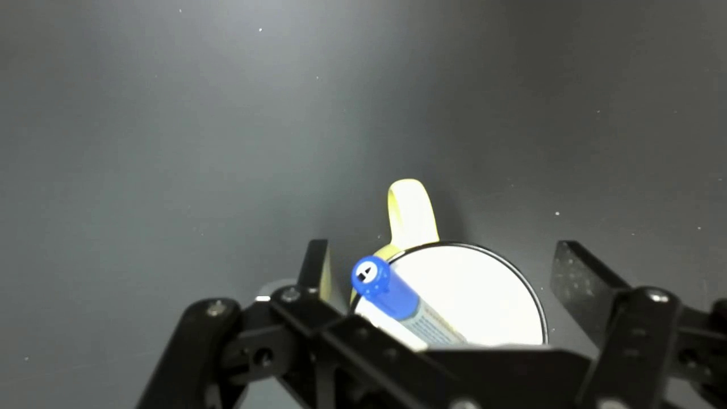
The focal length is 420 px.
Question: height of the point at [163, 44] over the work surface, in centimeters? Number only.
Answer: 0

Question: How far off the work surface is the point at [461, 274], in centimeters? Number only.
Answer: 8

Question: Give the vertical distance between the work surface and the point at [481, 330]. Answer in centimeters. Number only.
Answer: 9

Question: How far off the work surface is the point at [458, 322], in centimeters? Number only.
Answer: 9

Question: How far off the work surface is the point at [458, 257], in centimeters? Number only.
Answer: 8

